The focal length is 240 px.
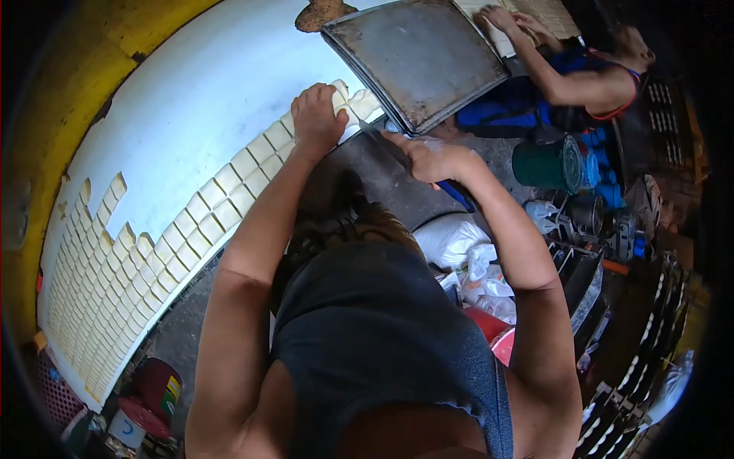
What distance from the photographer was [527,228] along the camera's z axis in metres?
0.262

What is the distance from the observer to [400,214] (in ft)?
4.604

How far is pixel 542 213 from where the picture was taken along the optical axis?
1.370 metres

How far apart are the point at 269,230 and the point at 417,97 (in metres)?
0.401

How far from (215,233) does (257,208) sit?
18.0cm

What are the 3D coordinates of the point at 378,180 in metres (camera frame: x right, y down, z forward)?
(0.122, -0.301, 1.303)

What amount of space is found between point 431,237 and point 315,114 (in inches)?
43.24

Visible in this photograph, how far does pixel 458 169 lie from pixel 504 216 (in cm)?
9.1

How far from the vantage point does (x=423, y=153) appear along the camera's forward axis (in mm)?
317

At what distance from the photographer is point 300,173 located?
0.364 m

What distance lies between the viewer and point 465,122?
79.0cm

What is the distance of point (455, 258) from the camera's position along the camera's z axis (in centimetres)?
120.0

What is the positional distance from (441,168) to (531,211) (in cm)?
170.3

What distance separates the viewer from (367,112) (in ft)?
1.478

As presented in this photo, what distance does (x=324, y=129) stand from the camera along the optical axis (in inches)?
15.12

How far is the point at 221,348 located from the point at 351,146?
1181 millimetres

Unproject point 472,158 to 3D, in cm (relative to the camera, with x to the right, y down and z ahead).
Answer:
(15.6, -10.2, 28.0)

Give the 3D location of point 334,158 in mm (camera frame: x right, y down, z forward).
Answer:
(-120, -406, 1225)
